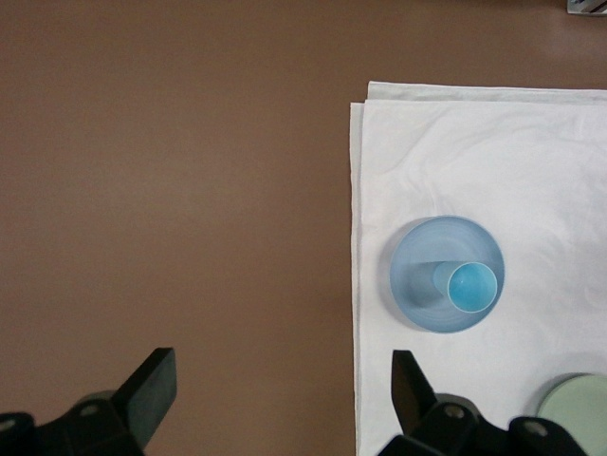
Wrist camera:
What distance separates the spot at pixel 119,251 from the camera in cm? around 61.5 centimeters
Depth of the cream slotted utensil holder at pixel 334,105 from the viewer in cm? can't see any cream slotted utensil holder
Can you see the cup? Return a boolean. true
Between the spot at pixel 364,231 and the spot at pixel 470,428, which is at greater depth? the spot at pixel 364,231
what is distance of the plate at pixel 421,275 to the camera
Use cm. around 62.5 centimeters
